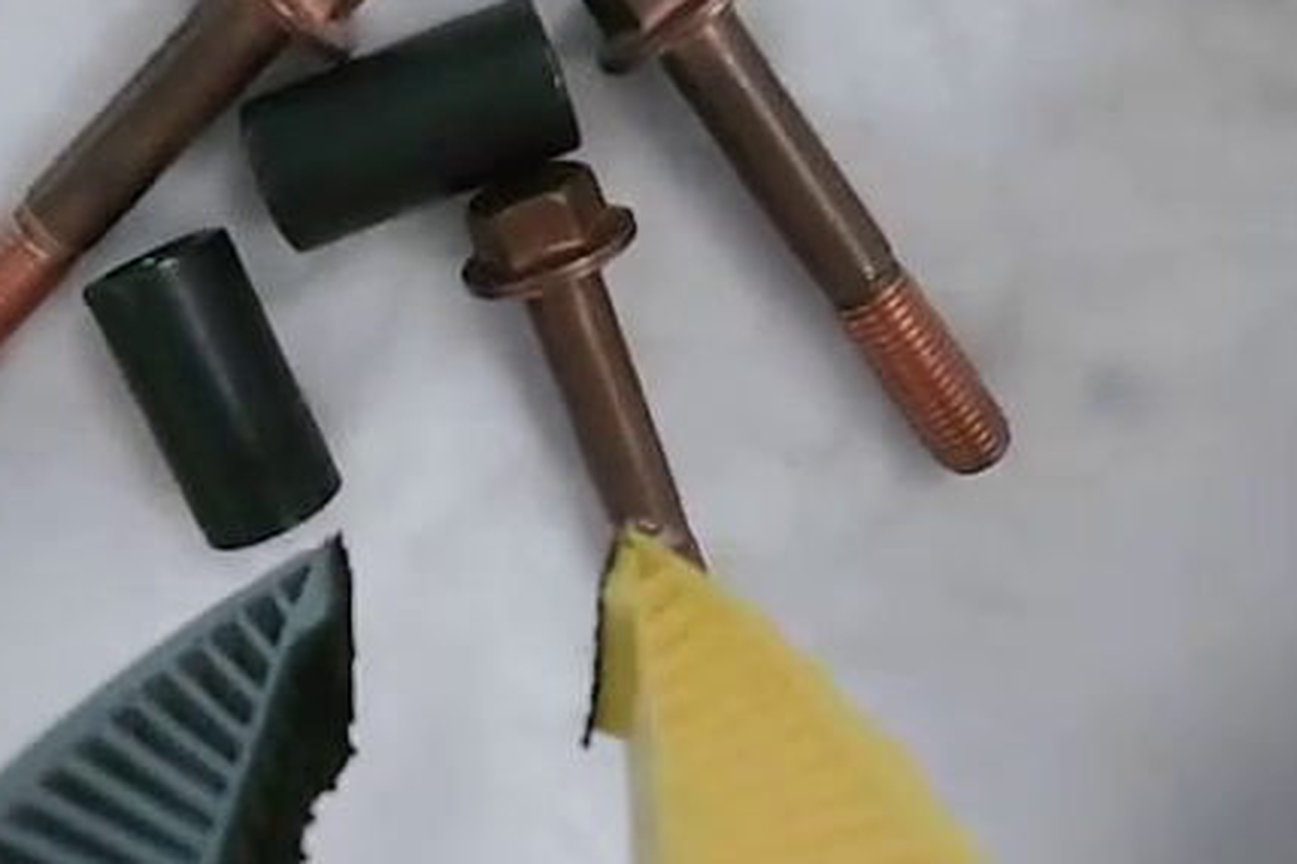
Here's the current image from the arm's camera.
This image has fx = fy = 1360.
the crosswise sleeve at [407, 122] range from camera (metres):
0.154
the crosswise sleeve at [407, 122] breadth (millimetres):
18
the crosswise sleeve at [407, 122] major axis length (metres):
0.037
